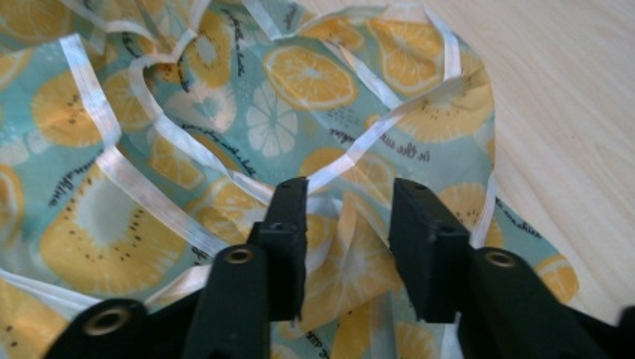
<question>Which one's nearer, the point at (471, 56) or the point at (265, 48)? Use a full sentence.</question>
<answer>Depth-wise, of the point at (471, 56) and the point at (265, 48), the nearer is the point at (471, 56).</answer>
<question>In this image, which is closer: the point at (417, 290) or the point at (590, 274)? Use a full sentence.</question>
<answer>Looking at the point at (417, 290) and the point at (590, 274), the camera sits closer to the point at (417, 290).</answer>
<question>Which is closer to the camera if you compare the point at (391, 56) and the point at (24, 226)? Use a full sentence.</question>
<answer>Between the point at (24, 226) and the point at (391, 56), the nearer to the camera turns out to be the point at (24, 226).</answer>
